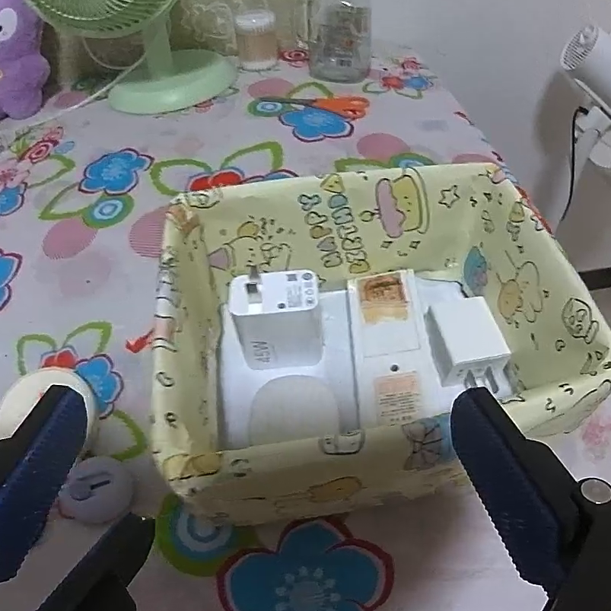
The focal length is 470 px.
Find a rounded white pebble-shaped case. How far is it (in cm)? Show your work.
Position in the image: (294, 414)
Endpoints: (249, 413), (335, 403)
Size in pixels = sqrt((335 - 249)^2 + (413 - 403)^2) = 87 px
True size: about 4.5 cm
Depth = focal length * true size / size in pixels = 470 * 4.5 / 87 = 24.3 cm
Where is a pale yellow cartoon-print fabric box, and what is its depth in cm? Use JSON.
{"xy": [348, 471], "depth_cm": 14.5}
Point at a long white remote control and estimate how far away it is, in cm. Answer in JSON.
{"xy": [386, 349], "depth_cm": 25.1}
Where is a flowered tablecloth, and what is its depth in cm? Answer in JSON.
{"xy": [28, 227], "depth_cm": 40.3}
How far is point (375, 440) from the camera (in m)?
0.15
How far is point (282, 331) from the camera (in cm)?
24.7
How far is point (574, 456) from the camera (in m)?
0.21
